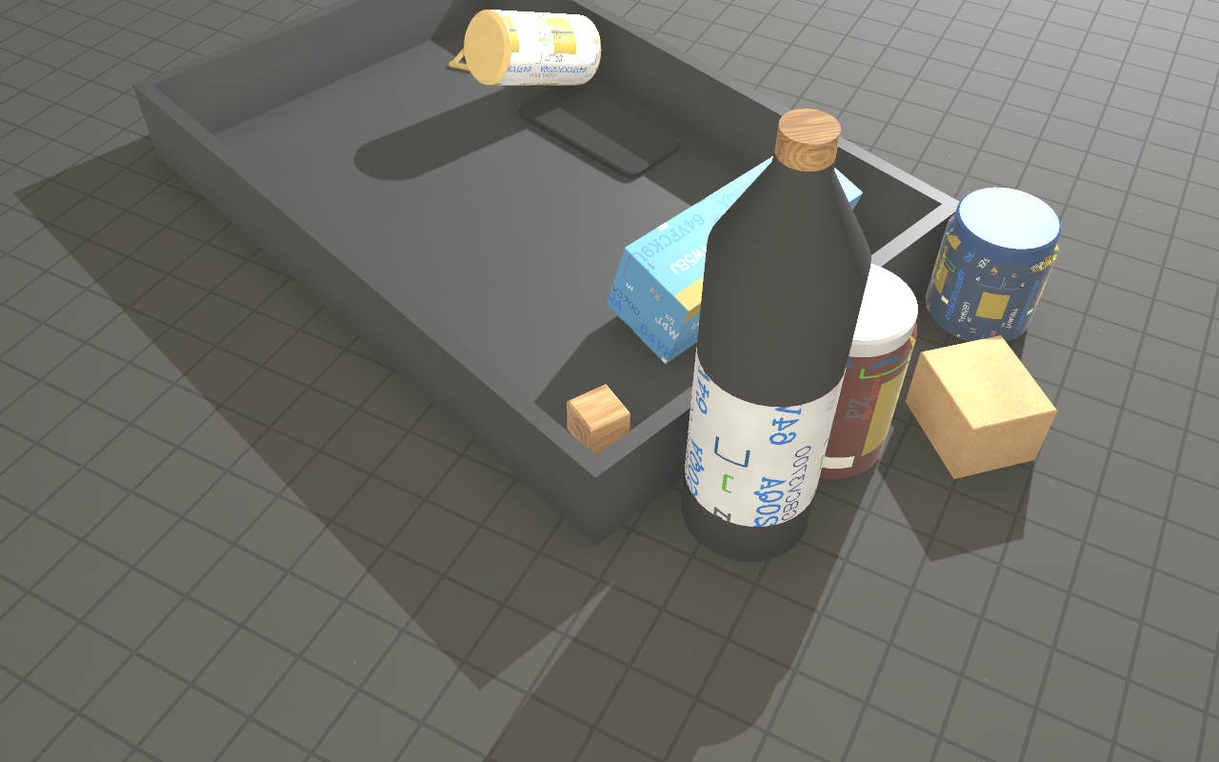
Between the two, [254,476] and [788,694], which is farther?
[254,476]

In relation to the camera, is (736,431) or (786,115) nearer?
(786,115)

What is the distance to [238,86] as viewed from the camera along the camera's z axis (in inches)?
40.99

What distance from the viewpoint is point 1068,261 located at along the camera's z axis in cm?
94.6

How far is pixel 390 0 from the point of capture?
43.69 inches

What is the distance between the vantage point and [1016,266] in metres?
0.816

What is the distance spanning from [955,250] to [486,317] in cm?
36.6

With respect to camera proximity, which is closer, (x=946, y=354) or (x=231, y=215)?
(x=946, y=354)

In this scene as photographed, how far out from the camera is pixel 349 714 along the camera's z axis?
0.659 meters

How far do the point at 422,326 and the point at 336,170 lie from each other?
30.8cm

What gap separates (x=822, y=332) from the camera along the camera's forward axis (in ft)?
1.915

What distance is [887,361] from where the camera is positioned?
697mm

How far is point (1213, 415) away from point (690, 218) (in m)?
0.418

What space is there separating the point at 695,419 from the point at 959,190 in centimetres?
47.0

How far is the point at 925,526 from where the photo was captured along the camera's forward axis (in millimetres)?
757

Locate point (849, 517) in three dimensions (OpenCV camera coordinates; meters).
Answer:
(0.165, 0.094, 0.761)

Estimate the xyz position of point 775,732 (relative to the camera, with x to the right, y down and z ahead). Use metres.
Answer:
(0.098, 0.208, 0.655)
